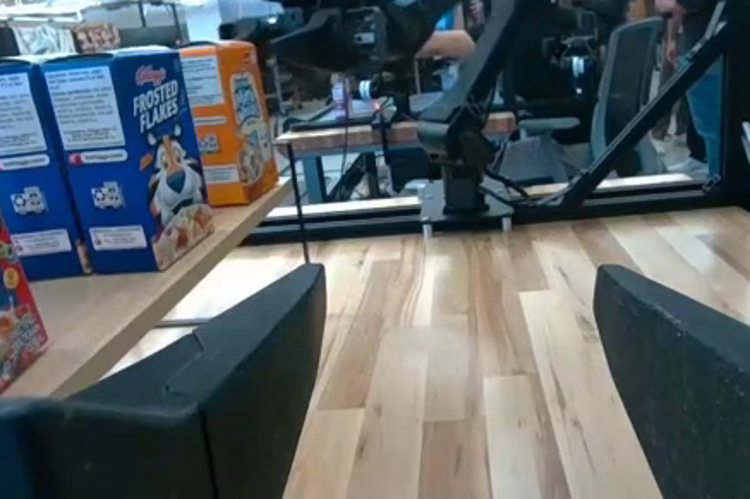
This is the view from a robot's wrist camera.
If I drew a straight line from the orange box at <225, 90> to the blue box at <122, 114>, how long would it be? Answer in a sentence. It comes to 10.5 centimetres.
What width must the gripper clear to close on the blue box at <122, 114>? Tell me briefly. Roughly 7.7 centimetres.
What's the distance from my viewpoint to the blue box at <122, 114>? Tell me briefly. Depth: 29.2 centimetres.
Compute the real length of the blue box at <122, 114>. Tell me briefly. 12.0 centimetres or so.
